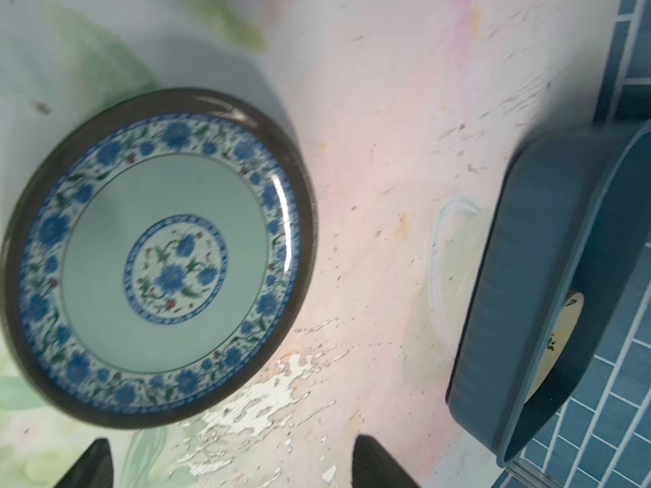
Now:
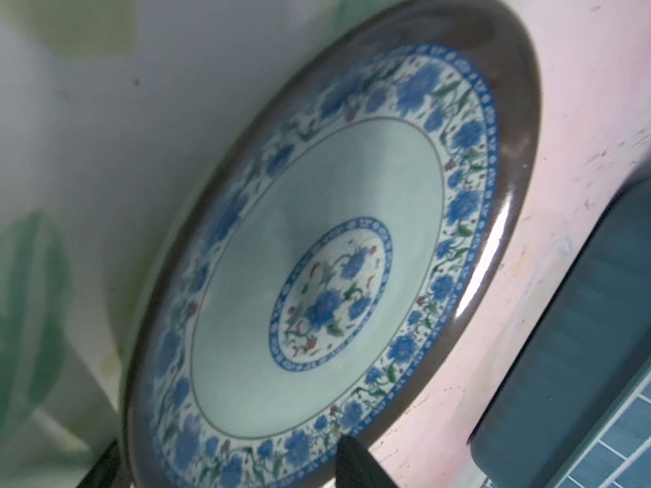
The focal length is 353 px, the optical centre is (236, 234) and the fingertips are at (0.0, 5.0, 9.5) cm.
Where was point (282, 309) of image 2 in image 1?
[131, 280]
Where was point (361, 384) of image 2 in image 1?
[238, 334]
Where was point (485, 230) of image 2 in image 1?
[300, 208]
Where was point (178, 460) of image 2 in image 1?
[69, 377]
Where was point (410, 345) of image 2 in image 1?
[273, 301]
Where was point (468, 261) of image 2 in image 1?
[296, 233]
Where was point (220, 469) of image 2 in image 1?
[113, 391]
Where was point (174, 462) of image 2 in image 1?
[65, 377]
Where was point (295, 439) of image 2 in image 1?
[184, 375]
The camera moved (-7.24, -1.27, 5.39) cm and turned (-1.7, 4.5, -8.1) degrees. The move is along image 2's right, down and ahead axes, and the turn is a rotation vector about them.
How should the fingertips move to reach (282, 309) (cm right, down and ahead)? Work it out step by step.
Match in image 1: (131, 280)
Lens distortion: small
Corrected for the turn = (131, 280) rotated by (1.7, -4.5, 8.1) degrees = (96, 253)
Parallax in x = 96 − 282 = -186 px
Pixels from centre = 96 − 236 = -140 px
Depth = (focal length × move right − pixels from centre × move ahead) ÷ parallax = (353 × (-7.24) − (-140) × 5.39) ÷ (-186) = (-2555.72 − (-754.6)) ÷ (-186) = -1801.12 ÷ (-186) = 9.7 cm
Right of the camera ≈ 1.3 cm
Down from the camera ≈ 1.9 cm
Offset = (right, down, depth) − fingertips = (1.3, 1.9, 9.7) − (0.0, 5.0, 9.5) = (1.3, -3.1, 0.2) cm
Would closing now pinch that exact spot? no
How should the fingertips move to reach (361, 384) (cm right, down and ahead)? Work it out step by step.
Match in image 1: (238, 334)
Lens distortion: small
Corrected for the turn = (238, 334) rotated by (1.7, -4.5, 8.1) degrees = (197, 321)
Parallax in x = 197 − 361 = -164 px
Pixels from centre = 197 − 236 = -39 px
Depth = (focal length × move right − pixels from centre × move ahead) ÷ parallax = (353 × (-7.24) − (-39) × 5.39) ÷ (-164) = (-2555.72 − (-210.21)) ÷ (-164) = -2345.51 ÷ (-164) = 14.3 cm
Right of the camera ≈ 5.1 cm
Down from the camera ≈ 5.7 cm
Offset = (right, down, depth) − fingertips = (5.1, 5.7, 14.3) − (0.0, 5.0, 9.5) = (5.1, 0.7, 4.8) cm
Would closing now pinch that exact spot? no
